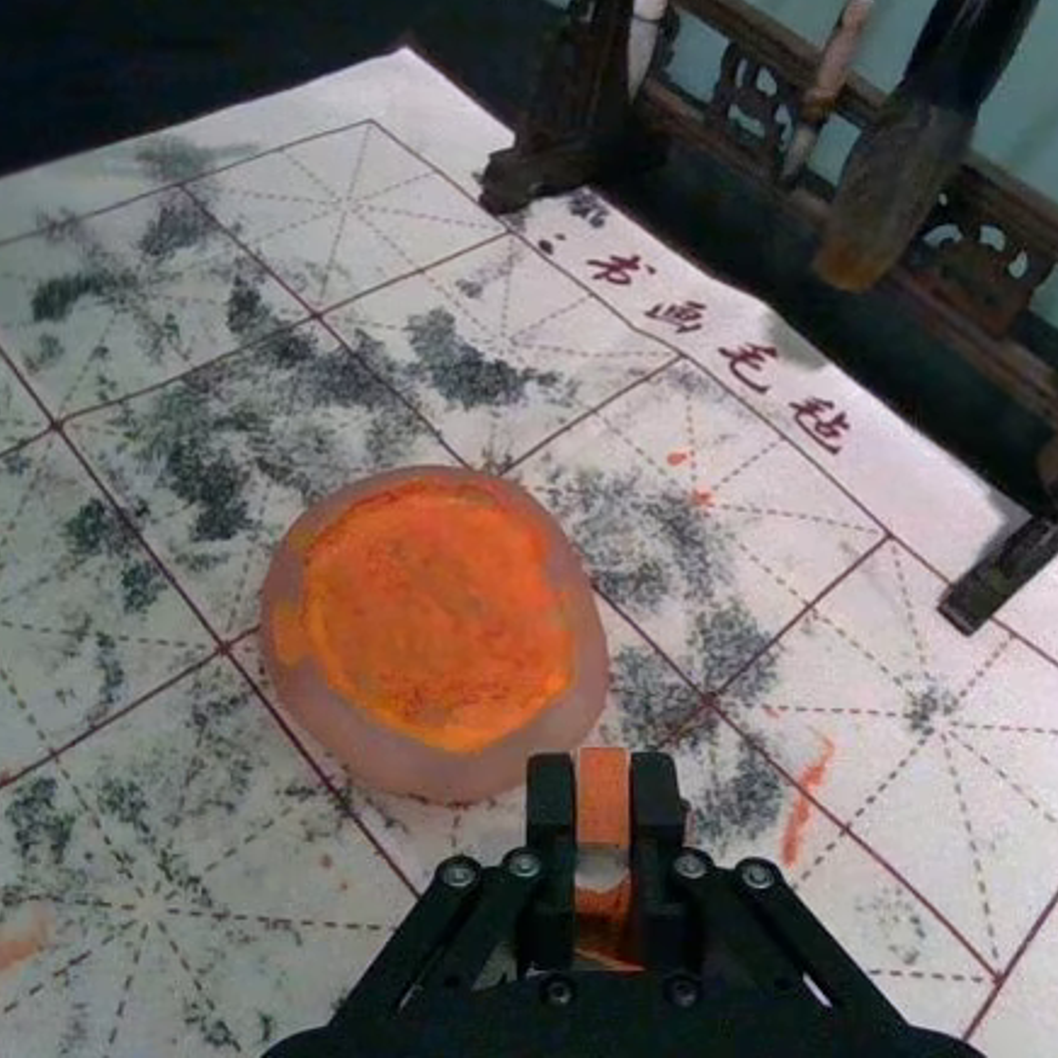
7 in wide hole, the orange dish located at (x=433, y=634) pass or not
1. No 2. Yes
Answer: 2
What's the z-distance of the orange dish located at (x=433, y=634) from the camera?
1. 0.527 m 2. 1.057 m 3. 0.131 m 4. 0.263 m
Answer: 4
